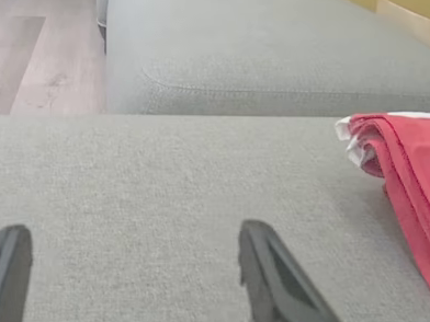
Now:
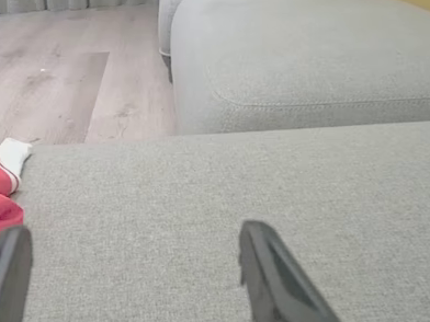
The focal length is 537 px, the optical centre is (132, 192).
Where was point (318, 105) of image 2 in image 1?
[242, 92]
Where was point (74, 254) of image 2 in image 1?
out of view
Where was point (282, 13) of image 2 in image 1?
out of view
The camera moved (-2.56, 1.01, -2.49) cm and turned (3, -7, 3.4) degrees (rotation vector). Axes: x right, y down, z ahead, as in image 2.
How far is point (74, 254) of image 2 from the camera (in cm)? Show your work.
In image 1: out of view, so can't triangulate
Estimated depth ~ 34.7 cm
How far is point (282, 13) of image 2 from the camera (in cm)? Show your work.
In image 1: out of view, so can't triangulate
Estimated depth ~ 109.9 cm
